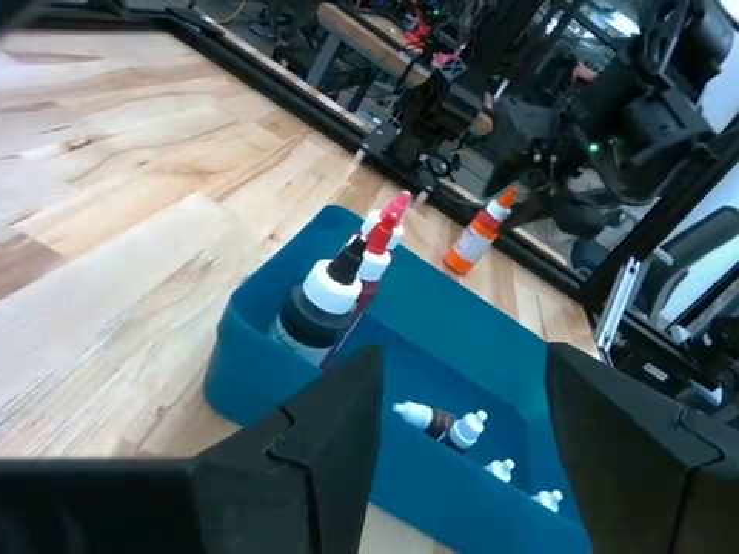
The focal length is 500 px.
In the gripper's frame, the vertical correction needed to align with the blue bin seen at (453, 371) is 16.9 centimetres down.
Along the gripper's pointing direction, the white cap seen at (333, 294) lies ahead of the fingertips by 13.6 centimetres.
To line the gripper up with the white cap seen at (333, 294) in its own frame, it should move 5.6 centimetres left and 3.6 centimetres down.
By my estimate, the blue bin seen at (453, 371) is 43.9 centimetres from the camera.
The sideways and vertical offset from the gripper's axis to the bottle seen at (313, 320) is 6.6 centimetres left and 4.9 centimetres down.
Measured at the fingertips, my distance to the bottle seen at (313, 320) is 15.7 centimetres.
